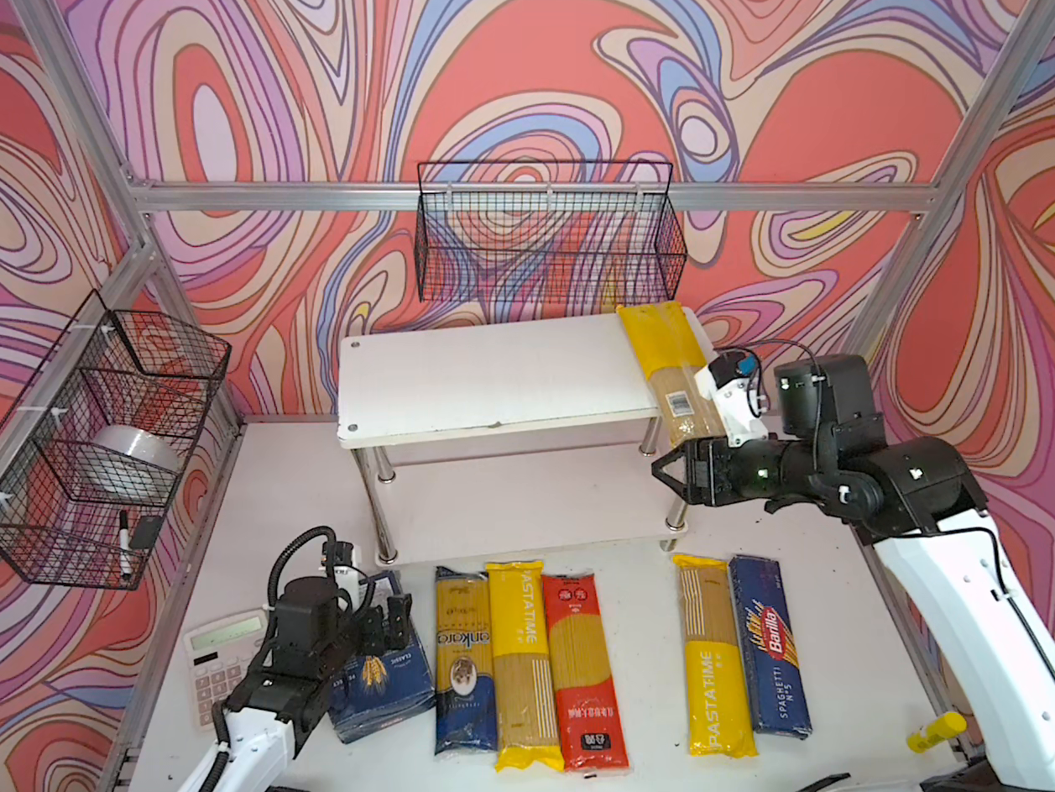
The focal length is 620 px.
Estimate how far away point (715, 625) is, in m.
0.928
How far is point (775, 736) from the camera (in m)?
0.835
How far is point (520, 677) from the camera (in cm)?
87.3
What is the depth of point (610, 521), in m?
0.996
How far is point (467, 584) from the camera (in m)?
0.970
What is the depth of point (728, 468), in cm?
59.9
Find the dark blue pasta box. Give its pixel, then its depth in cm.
(384, 687), 82.0 cm
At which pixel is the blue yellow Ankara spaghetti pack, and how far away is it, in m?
(464, 690), 0.860 m
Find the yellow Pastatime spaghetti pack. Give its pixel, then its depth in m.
(525, 715), 0.836 m
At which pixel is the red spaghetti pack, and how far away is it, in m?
(592, 740), 0.817 m
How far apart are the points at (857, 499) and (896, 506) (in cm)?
2.5
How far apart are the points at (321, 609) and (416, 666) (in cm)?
23.4
